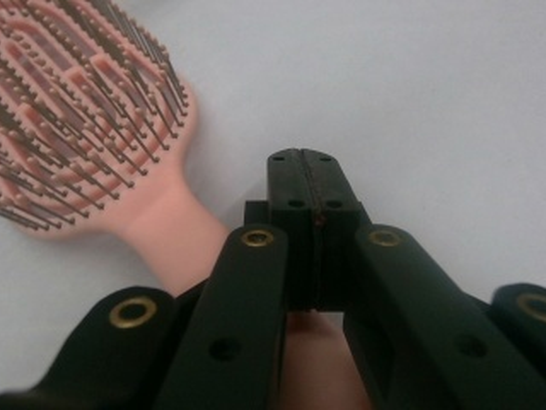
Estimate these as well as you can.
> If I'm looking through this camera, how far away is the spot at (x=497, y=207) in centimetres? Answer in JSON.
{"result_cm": 10.9}
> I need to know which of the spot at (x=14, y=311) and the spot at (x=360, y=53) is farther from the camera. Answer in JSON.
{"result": "spot at (x=360, y=53)"}
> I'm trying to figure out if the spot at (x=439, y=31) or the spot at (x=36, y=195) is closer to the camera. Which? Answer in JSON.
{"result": "spot at (x=36, y=195)"}
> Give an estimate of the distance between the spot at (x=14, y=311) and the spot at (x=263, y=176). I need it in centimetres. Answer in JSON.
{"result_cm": 8.7}
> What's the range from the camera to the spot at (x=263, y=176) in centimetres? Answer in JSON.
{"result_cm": 12.0}
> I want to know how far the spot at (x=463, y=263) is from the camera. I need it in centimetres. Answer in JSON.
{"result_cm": 10.4}
